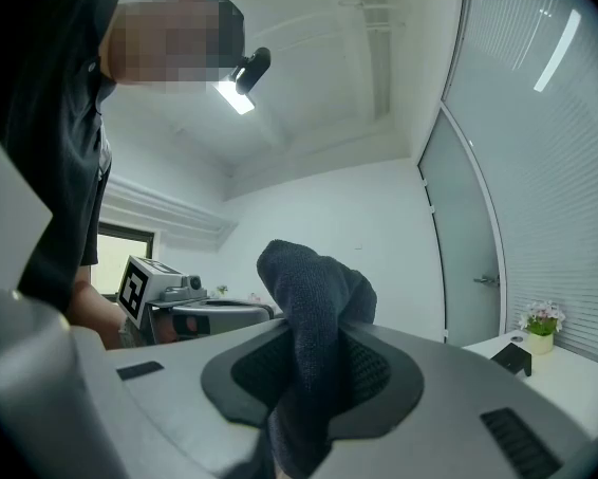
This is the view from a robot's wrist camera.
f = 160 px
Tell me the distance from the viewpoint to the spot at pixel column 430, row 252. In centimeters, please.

136.0 centimeters

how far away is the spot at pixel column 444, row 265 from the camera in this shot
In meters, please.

1.238 meters

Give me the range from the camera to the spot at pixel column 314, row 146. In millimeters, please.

2229 millimeters

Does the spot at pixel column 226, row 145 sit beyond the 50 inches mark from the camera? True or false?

True

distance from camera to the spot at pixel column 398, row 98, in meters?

1.358 meters

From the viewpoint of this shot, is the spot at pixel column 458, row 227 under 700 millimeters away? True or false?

False

